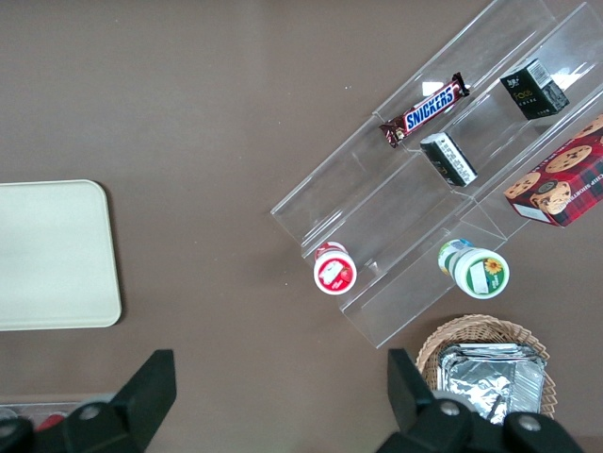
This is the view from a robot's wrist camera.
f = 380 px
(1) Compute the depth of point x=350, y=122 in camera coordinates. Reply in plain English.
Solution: It's 0.602 m away.
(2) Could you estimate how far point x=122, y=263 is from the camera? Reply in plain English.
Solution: It's 0.648 m away.
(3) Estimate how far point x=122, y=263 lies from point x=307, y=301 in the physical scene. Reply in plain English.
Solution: Approximately 0.327 m.
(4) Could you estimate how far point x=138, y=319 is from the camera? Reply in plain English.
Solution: Roughly 0.665 m from the viewpoint.
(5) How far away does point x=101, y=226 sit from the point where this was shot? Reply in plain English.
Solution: Close to 0.636 m.
